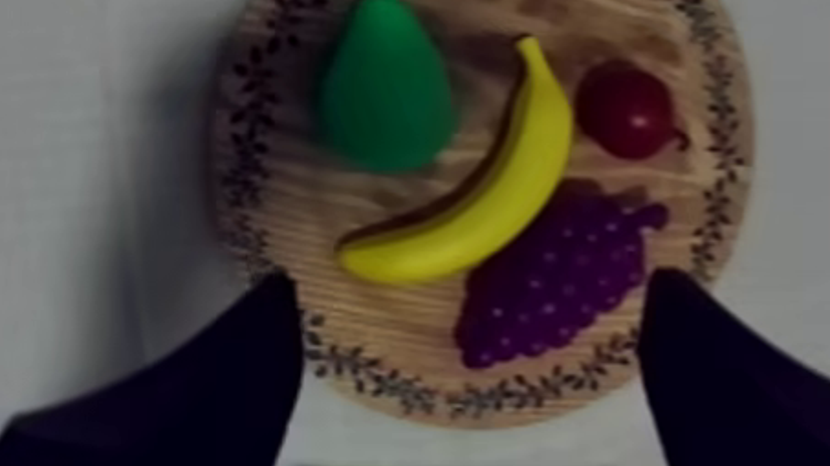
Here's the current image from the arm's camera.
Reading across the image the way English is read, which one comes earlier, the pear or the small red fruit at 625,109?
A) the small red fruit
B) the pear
B

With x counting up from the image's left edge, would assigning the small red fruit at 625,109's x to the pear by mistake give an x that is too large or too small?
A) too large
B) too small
A

